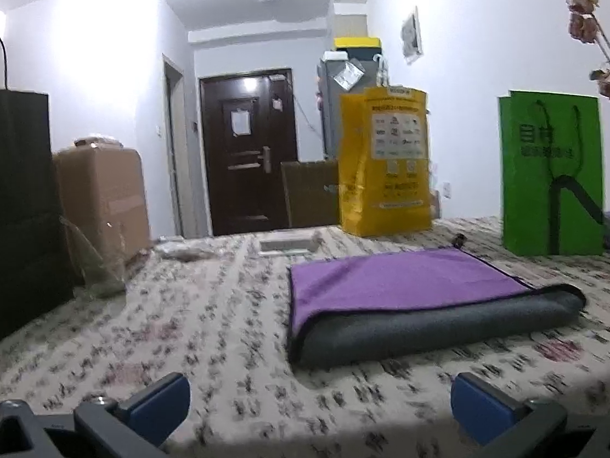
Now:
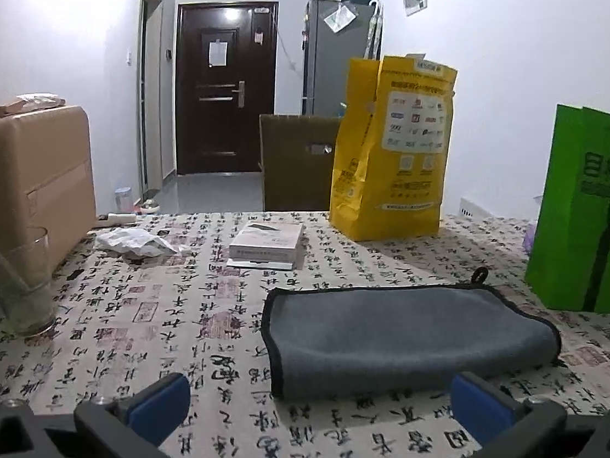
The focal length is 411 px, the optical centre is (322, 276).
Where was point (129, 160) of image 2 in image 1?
[167, 226]
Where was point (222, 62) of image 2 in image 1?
[246, 130]
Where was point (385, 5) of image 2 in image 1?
[388, 58]
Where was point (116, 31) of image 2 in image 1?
[143, 105]
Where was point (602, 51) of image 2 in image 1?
[564, 58]
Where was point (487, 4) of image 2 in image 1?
[470, 40]
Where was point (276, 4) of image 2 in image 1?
[289, 70]
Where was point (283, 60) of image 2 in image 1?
[303, 123]
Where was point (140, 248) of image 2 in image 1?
[189, 248]
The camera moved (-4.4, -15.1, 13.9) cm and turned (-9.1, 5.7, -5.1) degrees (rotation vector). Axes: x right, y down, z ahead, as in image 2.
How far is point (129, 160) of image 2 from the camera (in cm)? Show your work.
Same point in image 1: (167, 226)
Lens distortion: too large to triangulate
Estimated depth ≈ 301.8 cm
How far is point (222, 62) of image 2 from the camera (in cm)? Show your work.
Same point in image 1: (246, 130)
Lens distortion: too large to triangulate
Estimated depth ≈ 409.7 cm
